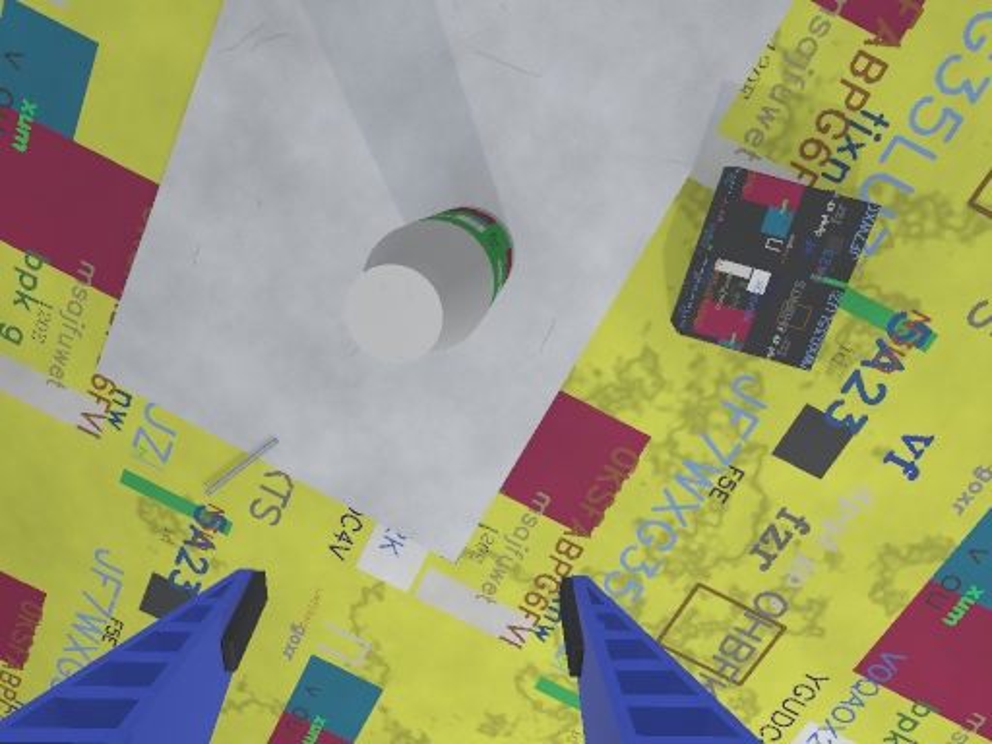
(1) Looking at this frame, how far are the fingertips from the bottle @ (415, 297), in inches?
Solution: The Euclidean distance from the gripper fingertips to the bottle @ (415, 297) is 4.0 inches.
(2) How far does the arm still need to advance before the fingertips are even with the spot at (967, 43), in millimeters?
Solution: For the fingertips to be even with the spot at (967, 43), the arm must advance 223 millimeters.
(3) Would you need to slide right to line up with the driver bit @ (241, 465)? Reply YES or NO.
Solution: NO.
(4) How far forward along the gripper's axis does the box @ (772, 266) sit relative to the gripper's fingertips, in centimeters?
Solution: The along-axis distance from the fingertips to the box @ (772, 266) works out to 19.5 centimeters.
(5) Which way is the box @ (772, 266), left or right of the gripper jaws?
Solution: To center on the box @ (772, 266), the arm must translate right.
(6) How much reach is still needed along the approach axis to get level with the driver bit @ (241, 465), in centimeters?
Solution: Projected onto the approach axis, the distance from the fingertips to the driver bit @ (241, 465) comes to 24.6 centimeters.
